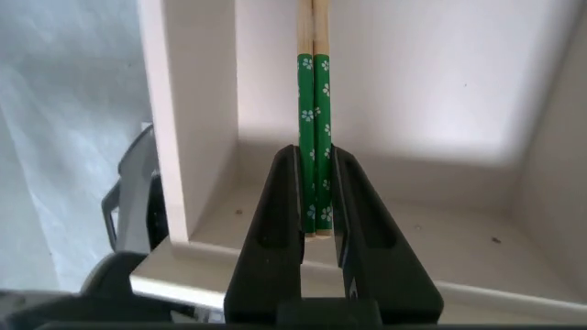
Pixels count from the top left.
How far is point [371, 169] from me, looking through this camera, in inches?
13.8
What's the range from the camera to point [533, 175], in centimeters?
29.4
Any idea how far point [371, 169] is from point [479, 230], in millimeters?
127
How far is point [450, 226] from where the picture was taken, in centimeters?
31.3
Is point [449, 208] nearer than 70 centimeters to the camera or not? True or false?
true
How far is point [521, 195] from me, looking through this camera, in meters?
0.310
